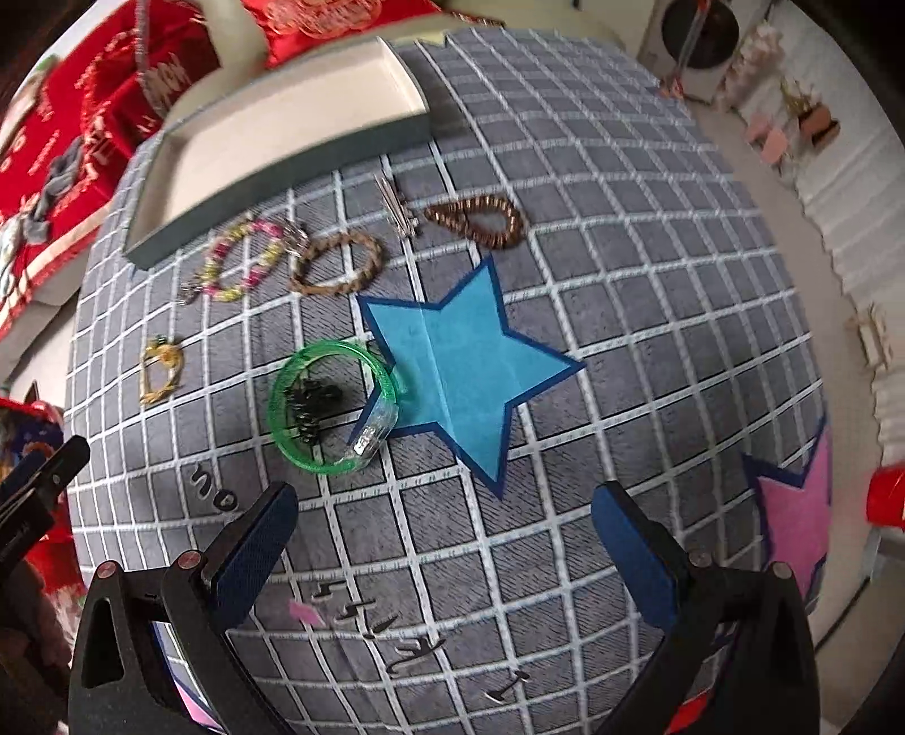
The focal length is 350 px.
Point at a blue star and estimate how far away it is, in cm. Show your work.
Location: (463, 368)
Edges: (360, 297), (526, 400)
Size in pixels = √((526 − 360)² + (400 − 297)²) = 195 px
Real size ≈ 11.3 cm
Distance from the camera = focal length × real size ÷ size in pixels = 350 × 11.3 ÷ 195 = 20.3 cm
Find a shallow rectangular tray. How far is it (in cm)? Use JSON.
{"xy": [322, 113], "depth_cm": 23.7}
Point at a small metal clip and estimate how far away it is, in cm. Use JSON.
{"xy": [400, 217], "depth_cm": 20.8}
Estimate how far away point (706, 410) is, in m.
0.174
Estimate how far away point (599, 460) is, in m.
0.175
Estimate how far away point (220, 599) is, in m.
0.055
